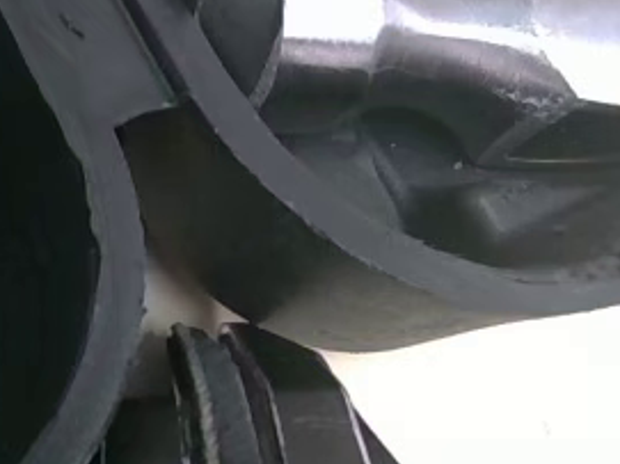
[request] Measure the straight-line distance from the spot at (x=451, y=321) to the spot at (x=348, y=28). (in centimeters) Answer in a sentence.
[reply] Going straight from the spot at (x=451, y=321) to the spot at (x=348, y=28) covers 2.9 cm.
[request] How far into the scene is the spot at (x=136, y=69), counting from the camera in centimeters? Answer in a sentence.
[reply] Relative to the camera, the spot at (x=136, y=69) sits at a depth of 7.6 cm.
[request] What's the 3D distance the spot at (x=133, y=309) to the spot at (x=241, y=350) in centimeters? Answer in a sentence.
[reply] The distance of the spot at (x=133, y=309) from the spot at (x=241, y=350) is about 2.0 cm.
[request] What's the depth to the spot at (x=348, y=28) in centimeters? Answer in a sentence.
[reply] From the viewpoint of this photo, the spot at (x=348, y=28) is 8.5 cm away.
[request] camera to the spot at (x=181, y=152) distance pls
(in centimeters) Answer in a sentence.
[reply] The distance between the lens and the spot at (x=181, y=152) is 8.0 cm.
[request] Please compute the straight-line distance between the spot at (x=582, y=115) and the spot at (x=181, y=152). (in centimeters) Answer in a sentence.
[reply] From the spot at (x=582, y=115) to the spot at (x=181, y=152) it is 4.3 cm.
[request] does the spot at (x=451, y=321) sit further than 20 cm away from the lens
[reply] No
[request] Which object lies further away from the lens, the spot at (x=582, y=115) or the spot at (x=133, y=309)? Answer in a sentence.
[reply] When the spot at (x=582, y=115) and the spot at (x=133, y=309) are compared by camera distance, the farther is the spot at (x=582, y=115).
